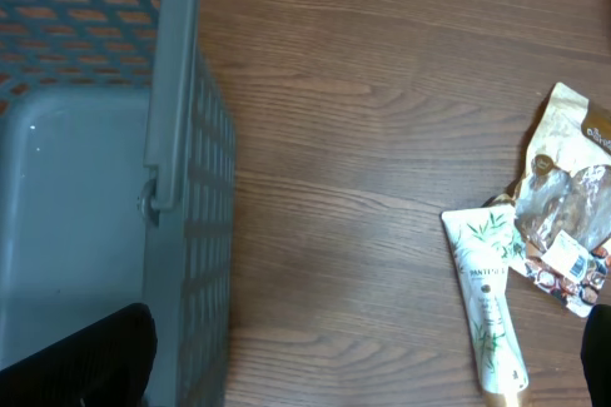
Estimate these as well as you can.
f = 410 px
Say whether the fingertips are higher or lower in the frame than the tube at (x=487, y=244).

Lower.

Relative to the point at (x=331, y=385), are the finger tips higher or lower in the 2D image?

Higher.

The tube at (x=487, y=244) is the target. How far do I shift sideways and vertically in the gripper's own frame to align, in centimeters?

Right 13.3 centimeters; down 17.6 centimeters.

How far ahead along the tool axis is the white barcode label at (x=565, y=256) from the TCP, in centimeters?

~28.7 centimeters.

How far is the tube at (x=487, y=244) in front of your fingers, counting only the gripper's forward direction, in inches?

~11.3 inches.

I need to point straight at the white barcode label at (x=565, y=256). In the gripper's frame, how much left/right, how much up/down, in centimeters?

Right 21.9 centimeters; down 19.0 centimeters.

